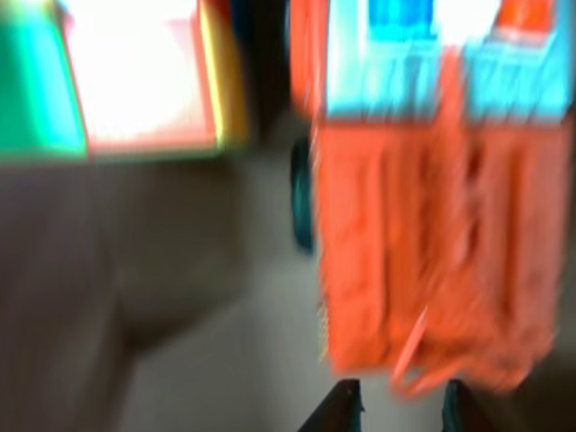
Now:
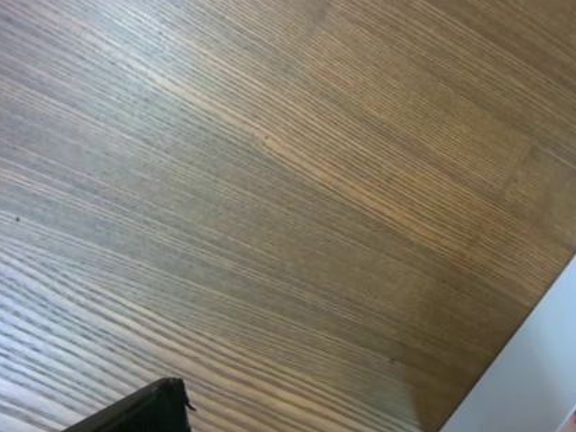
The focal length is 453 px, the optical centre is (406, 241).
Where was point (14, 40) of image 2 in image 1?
out of view
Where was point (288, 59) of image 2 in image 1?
out of view
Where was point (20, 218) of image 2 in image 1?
out of view
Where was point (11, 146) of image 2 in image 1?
out of view
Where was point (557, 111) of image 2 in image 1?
out of view
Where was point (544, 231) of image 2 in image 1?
out of view
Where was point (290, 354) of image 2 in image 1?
out of view
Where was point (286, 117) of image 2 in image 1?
out of view
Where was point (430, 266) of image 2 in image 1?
out of view
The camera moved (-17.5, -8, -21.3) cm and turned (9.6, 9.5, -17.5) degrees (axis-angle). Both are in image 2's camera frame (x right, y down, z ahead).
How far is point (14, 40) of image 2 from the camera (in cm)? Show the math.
In image 1: out of view, so can't triangulate
Estimated depth ≈ 24.3 cm
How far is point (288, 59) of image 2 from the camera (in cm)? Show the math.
In image 1: out of view, so can't triangulate
Estimated depth ≈ 27.6 cm
